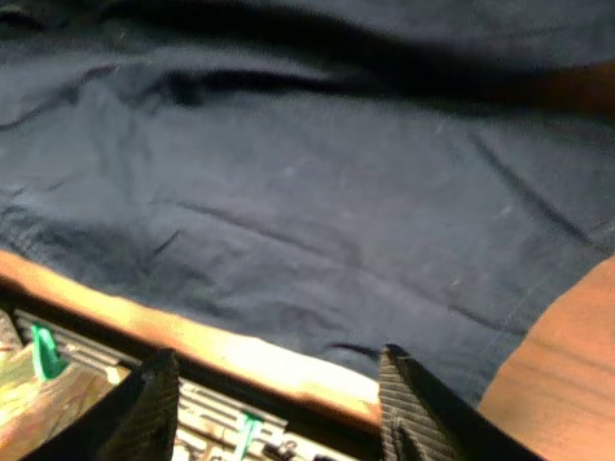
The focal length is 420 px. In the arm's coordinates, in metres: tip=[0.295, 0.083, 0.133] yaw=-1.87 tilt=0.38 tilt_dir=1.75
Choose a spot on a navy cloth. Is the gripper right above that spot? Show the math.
Navy cloth: pixel (229, 152)
Where the gripper would land: (375, 142)
Error right in the image: about -0.080 m
Error up in the image: about -0.018 m
Image right, in the arm's axes = (cos(yaw), sin(yaw)) = (cos(-1.87), sin(-1.87)) = (-0.295, -0.956)
Image up, in the arm's axes = (-sin(yaw), cos(yaw)) = (0.956, -0.295)
Move = error right * image right + error up * image up = -0.080 * (-0.295, -0.956) + (-0.018) * (0.956, -0.295) = (0.006, 0.082) m
Goal = tip + move = (0.295, 0.083) + (0.006, 0.082) = (0.301, 0.165) m
Length of the move = sqrt(0.006^2 + 0.082^2) = 0.082 m
Lined up (within 0.02 m)? 0.082 >= 0.02, so no
